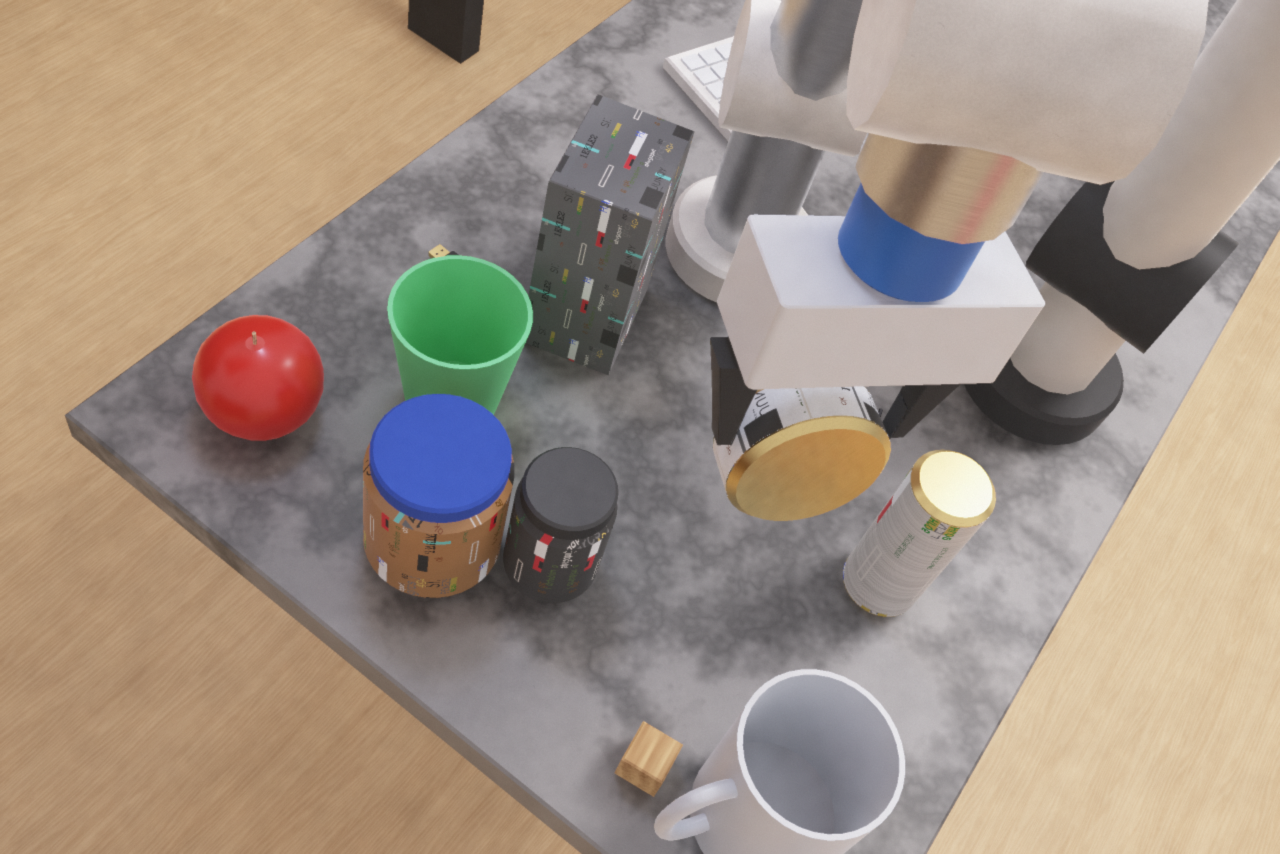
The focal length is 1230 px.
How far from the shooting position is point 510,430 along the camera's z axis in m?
0.849

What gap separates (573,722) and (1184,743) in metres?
1.205

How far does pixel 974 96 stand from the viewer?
0.409 m

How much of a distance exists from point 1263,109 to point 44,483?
1414 mm

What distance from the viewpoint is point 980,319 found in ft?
1.709

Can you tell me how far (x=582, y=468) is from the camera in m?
0.726

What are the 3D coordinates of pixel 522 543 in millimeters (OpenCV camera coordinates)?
(-70, 69, 733)

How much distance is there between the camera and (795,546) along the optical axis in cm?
84.1

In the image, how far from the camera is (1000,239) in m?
0.546

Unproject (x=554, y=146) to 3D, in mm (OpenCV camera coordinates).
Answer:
(-70, -230, 1008)

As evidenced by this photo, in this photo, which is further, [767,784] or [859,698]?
[767,784]

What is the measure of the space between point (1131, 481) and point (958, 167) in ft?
1.852

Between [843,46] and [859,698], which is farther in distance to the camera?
[843,46]

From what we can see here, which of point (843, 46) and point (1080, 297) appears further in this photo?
point (1080, 297)

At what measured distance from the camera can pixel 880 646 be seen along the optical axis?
0.811 m

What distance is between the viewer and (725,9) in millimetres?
1149

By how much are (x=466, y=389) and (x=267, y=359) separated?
0.403 feet

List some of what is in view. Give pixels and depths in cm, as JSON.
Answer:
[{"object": "can", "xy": [918, 532], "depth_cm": 73.4}]
